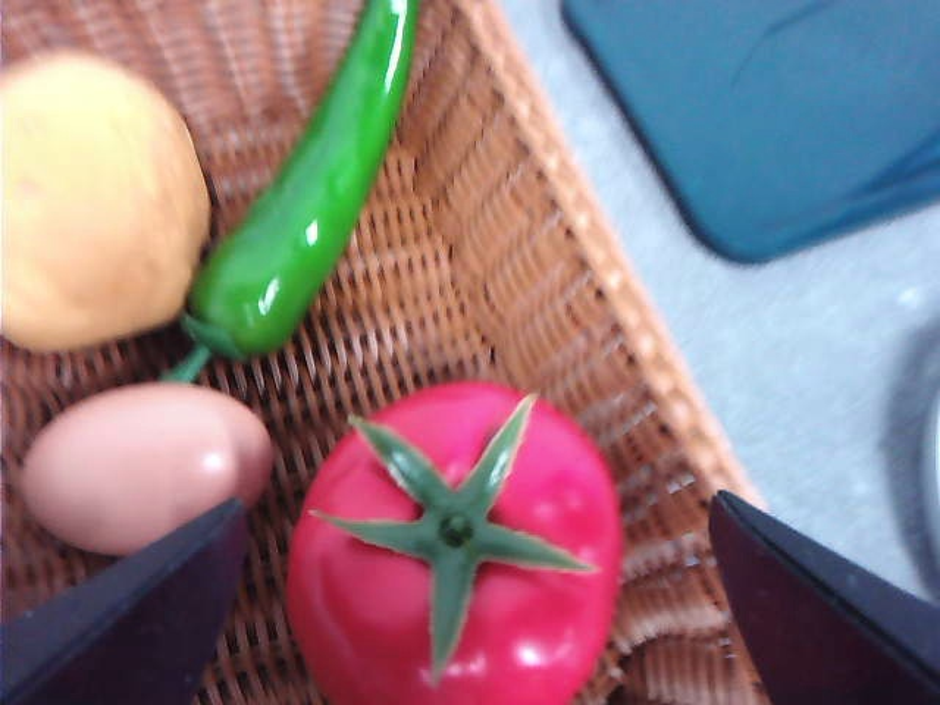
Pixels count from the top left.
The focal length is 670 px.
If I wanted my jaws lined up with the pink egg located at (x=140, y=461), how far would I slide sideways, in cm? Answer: Estimate: 8.5 cm left.
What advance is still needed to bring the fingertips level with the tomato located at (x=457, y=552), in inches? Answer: The tomato located at (x=457, y=552) is 0.3 in ahead.
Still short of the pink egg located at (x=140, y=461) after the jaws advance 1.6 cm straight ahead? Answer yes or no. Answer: yes
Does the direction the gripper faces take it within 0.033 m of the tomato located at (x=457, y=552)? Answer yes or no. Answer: yes
